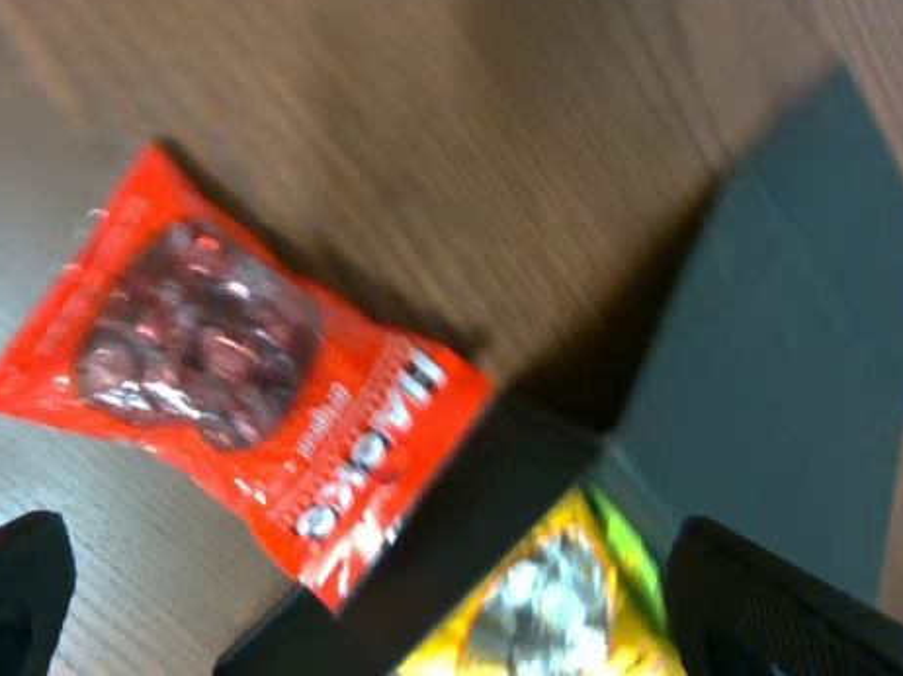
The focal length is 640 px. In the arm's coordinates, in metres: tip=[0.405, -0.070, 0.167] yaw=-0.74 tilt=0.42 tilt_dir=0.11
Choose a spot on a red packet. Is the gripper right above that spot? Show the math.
Red packet: at (188, 354)
Going straight down, the gripper lands at: (250, 363)
Gap right in the picture ≈ -0.021 m
Gap up in the picture ≈ 0.004 m
Picture right, in the arm's axes = (cos(yaw), sin(yaw)) = (cos(-0.74), sin(-0.74)) = (0.738, -0.674)
Picture up, in the arm's axes = (-sin(yaw), cos(yaw)) = (0.674, 0.738)
Move = gap right * picture right + gap up * picture up = -0.021 * (0.738, -0.674) + 0.004 * (0.674, 0.738) = (-0.013, 0.017) m
New position = tip + move = (0.405, -0.070) + (-0.013, 0.017) = (0.392, -0.053) m
Distance to move = sqrt((-0.013)^2 + 0.017^2) = 0.021 m
Lined up (within 0.02 m)? 0.021 >= 0.02, so no
